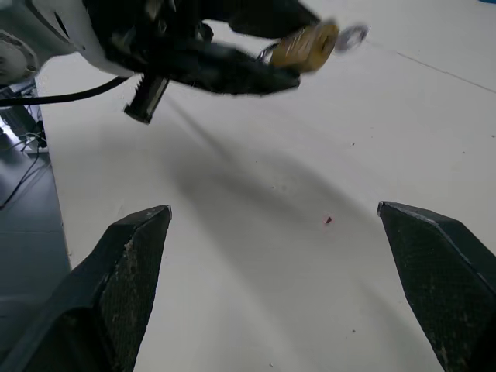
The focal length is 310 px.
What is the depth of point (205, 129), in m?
0.284
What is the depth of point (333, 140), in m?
0.259
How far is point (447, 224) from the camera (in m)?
0.074
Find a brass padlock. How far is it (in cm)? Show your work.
Pixel: (304, 52)
Opposite edges: (277, 66), (338, 34)
Size in the image = sqrt((338 - 277)^2 + (66 - 34)^2) = 69 px
Actual size: about 2.9 cm
Distance from the camera = focal length * actual size / size in the image = 310 * 2.9 / 69 = 13.0 cm
